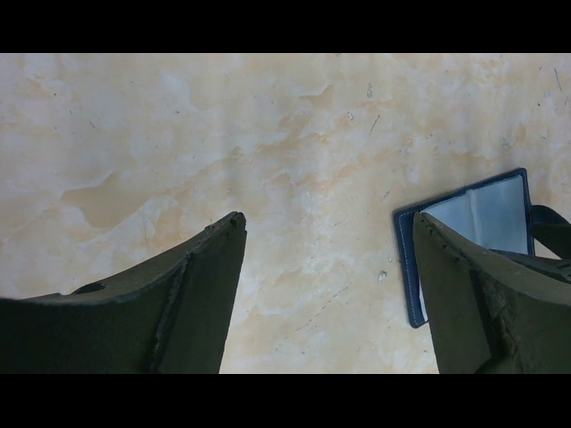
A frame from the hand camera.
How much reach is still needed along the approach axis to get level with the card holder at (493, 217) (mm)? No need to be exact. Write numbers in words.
ninety-seven millimetres
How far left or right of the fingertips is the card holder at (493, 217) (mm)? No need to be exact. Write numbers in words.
right: one hundred forty-eight millimetres
